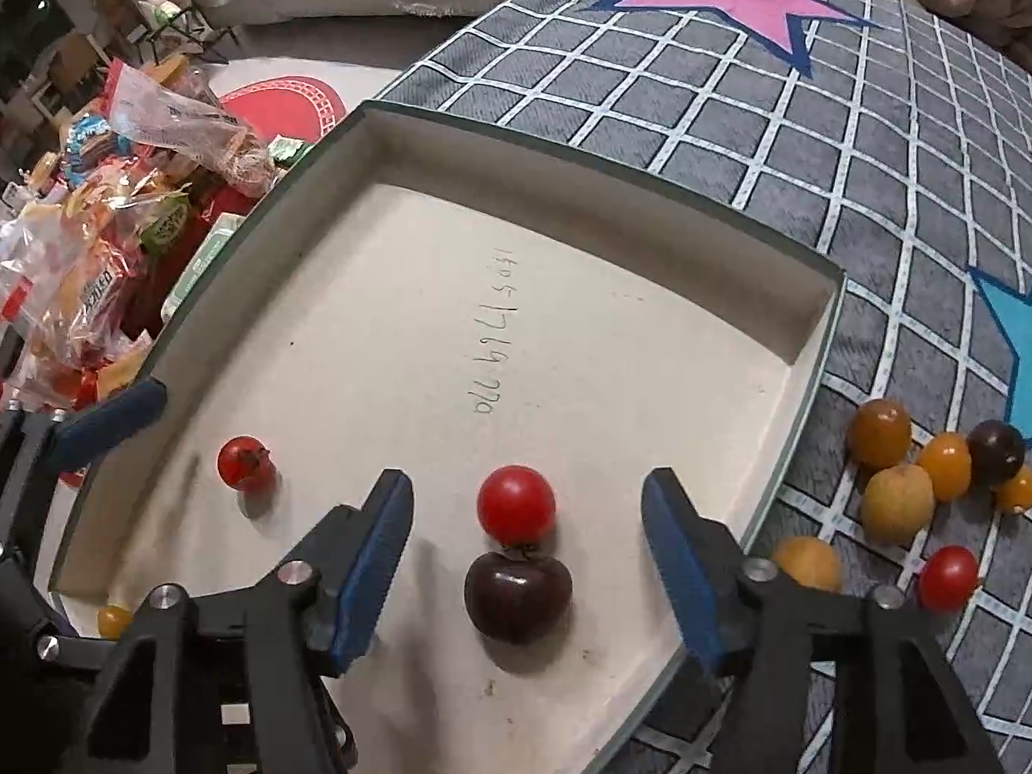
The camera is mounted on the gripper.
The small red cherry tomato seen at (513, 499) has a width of 2.1 cm.
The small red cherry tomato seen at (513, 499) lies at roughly 12.1 cm from the camera.
